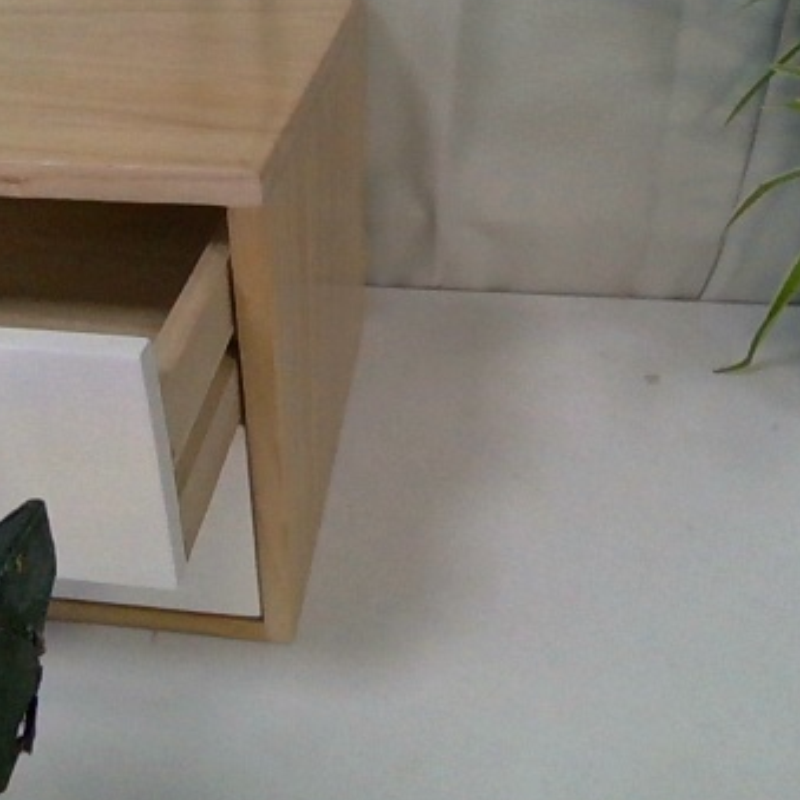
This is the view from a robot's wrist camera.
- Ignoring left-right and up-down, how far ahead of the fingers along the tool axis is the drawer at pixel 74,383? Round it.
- Roughly 11 centimetres.
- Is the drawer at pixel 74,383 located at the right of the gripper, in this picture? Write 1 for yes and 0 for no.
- 0
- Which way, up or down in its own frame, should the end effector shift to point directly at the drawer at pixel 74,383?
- Down.
